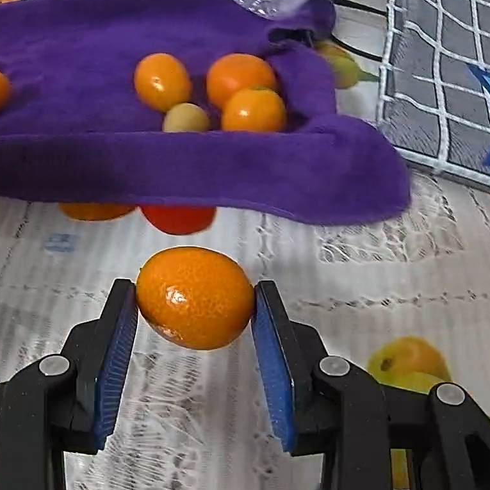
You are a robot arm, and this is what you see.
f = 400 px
Operator: If you faced the camera, which of your ears, right or left, would be nearer to the towel seen at (x=122, y=152)?
Robot: right
Operator: Panning which way, right or left, would bring the towel seen at (x=122, y=152) through the centre of the view before it exits?
Robot: left
